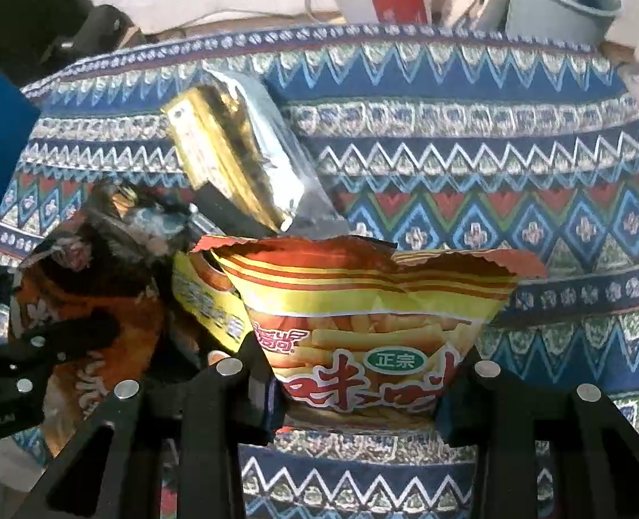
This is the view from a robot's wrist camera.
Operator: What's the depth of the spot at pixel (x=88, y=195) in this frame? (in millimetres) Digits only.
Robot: 258
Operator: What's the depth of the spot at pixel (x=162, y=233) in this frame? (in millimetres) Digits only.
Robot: 215
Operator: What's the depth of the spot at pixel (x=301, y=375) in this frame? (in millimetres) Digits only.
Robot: 82
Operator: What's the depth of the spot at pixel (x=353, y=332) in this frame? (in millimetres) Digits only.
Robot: 75
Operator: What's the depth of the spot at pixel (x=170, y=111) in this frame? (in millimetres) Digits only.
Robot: 229
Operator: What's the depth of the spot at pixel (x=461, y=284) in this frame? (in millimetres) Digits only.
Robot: 71
